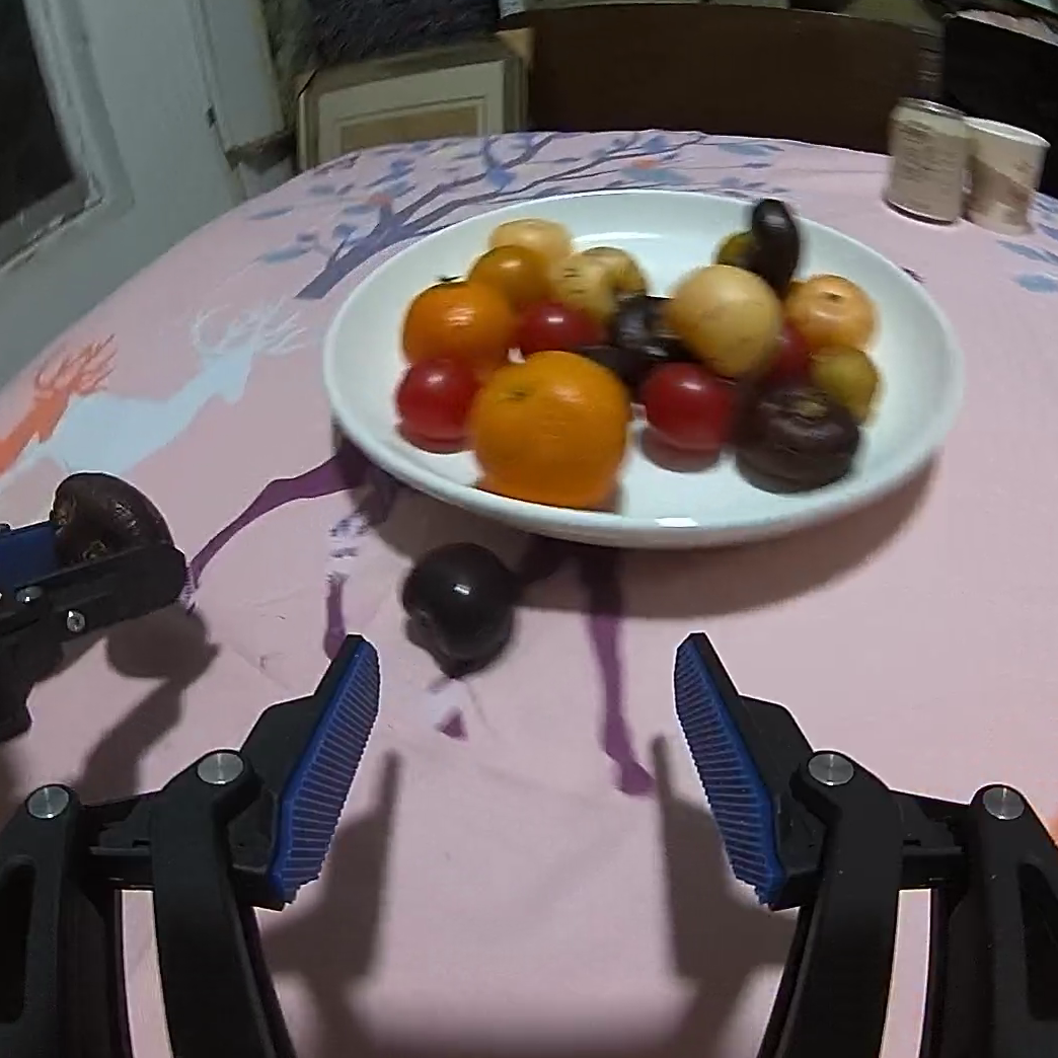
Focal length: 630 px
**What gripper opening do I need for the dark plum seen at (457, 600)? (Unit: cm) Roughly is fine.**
around 3 centimetres

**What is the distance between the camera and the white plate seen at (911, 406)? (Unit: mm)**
around 195 millimetres

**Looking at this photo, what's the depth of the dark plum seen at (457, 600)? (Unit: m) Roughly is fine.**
around 0.16 metres

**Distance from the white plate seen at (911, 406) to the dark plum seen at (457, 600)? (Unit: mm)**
around 172 millimetres

